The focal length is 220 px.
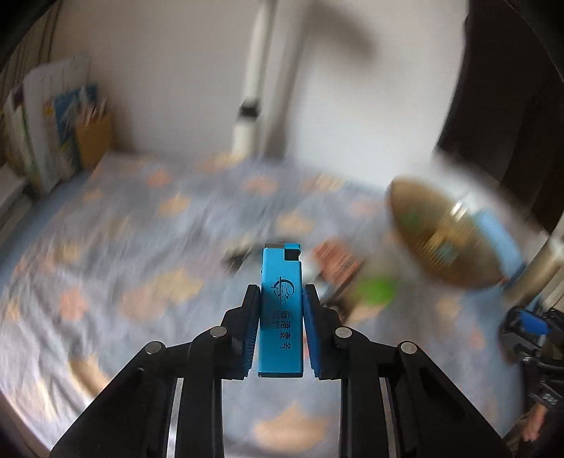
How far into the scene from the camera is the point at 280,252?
0.123m

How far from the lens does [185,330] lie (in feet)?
0.592

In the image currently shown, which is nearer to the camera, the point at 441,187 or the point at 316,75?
the point at 316,75

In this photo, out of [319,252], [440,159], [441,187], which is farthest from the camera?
[441,187]

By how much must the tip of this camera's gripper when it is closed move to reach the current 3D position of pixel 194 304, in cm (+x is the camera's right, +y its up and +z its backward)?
(-8.7, -3.6, -7.3)

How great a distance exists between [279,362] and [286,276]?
1.82 inches

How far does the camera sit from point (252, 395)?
14.7 centimetres

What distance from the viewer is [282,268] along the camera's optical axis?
11.8 centimetres

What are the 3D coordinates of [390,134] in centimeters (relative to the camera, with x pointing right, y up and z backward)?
(23.5, 21.4, -37.7)

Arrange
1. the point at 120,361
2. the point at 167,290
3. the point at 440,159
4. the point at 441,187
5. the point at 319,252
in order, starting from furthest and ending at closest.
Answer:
the point at 441,187 → the point at 440,159 → the point at 319,252 → the point at 167,290 → the point at 120,361

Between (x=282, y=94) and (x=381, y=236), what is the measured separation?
317 millimetres

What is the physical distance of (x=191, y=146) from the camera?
0.423m

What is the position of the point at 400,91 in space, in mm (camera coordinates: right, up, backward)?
(243, 287, -311)

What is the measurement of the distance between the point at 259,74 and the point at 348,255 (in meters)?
0.298

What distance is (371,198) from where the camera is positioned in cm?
41.2

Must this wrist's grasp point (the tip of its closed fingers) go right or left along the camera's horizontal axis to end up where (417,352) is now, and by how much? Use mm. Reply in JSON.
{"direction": "right", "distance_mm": 52}

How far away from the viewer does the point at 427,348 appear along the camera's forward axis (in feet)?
0.625

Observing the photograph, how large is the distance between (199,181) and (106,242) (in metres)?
0.182

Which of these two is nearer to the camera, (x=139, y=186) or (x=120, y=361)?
(x=120, y=361)

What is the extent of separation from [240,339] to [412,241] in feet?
0.830

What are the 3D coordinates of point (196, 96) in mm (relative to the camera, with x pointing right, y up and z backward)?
(-168, 281, -349)

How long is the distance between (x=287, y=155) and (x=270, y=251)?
36.3 cm

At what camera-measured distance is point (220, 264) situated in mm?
248

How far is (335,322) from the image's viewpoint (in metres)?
0.085

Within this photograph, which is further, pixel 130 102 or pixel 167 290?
pixel 130 102

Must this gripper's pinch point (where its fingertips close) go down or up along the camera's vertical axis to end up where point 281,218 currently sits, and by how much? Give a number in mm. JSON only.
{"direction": "up", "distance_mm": 61}

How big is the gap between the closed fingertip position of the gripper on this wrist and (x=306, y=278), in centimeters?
10.9
